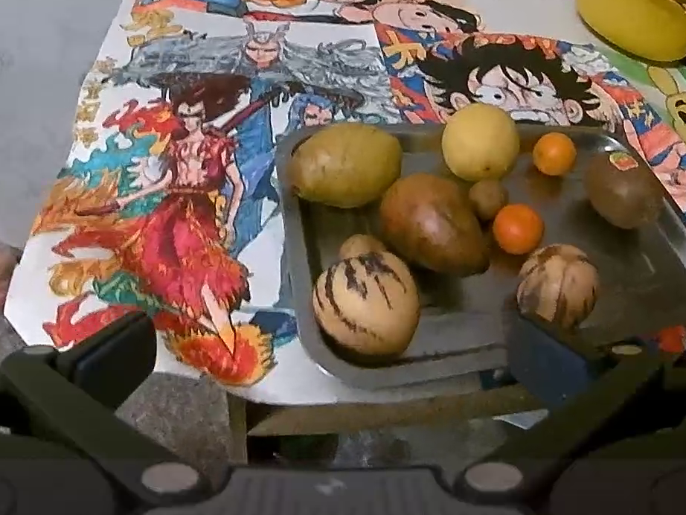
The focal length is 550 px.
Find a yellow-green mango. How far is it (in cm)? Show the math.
Position in the image: (346, 165)
Edge pixels: (291, 156), (400, 173)
Size in the image = sqrt((400 - 291)^2 + (173 - 156)^2) = 110 px
Real size: about 6.8 cm
Distance = focal length * real size / size in the image = 550 * 6.8 / 110 = 34.0 cm
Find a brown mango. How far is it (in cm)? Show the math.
Position in the image: (431, 225)
Edge pixels: (381, 201), (489, 244)
Size in the image = sqrt((489 - 381)^2 + (244 - 201)^2) = 116 px
Real size: about 6.7 cm
Distance = focal length * real size / size in the image = 550 * 6.7 / 116 = 31.8 cm
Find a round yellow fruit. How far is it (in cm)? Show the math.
Position in the image: (480, 141)
Edge pixels: (441, 142), (520, 142)
Size in the image = 520 - 441 = 79 px
Real size: about 5.6 cm
Distance = focal length * real size / size in the image = 550 * 5.6 / 79 = 39.0 cm
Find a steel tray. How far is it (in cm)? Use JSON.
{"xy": [662, 263], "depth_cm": 34.9}
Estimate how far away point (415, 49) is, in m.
0.517
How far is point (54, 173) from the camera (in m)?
0.836
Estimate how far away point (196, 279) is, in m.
0.307
